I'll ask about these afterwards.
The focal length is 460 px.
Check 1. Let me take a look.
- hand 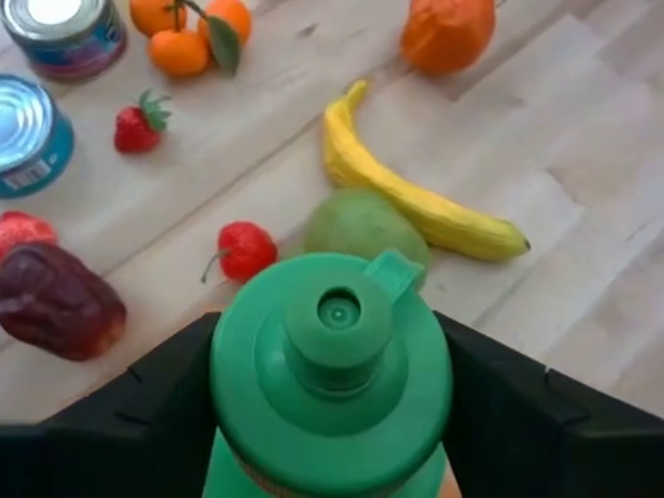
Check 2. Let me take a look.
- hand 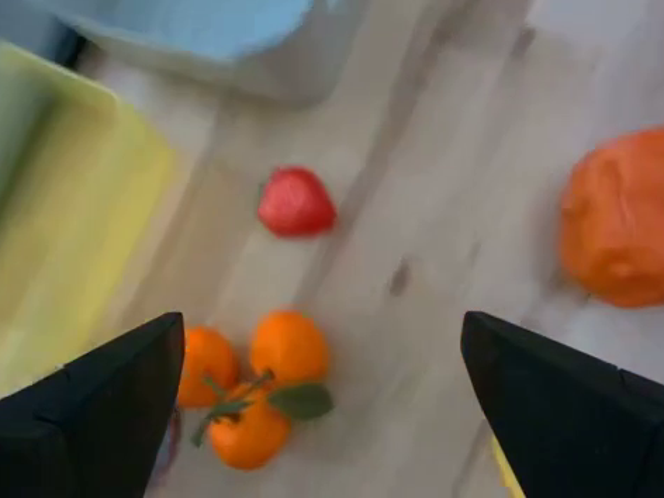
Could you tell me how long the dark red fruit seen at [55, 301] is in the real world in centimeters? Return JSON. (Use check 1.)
{"answer_cm": 7.9}

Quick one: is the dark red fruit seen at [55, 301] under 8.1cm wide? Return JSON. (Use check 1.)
{"answer": true}

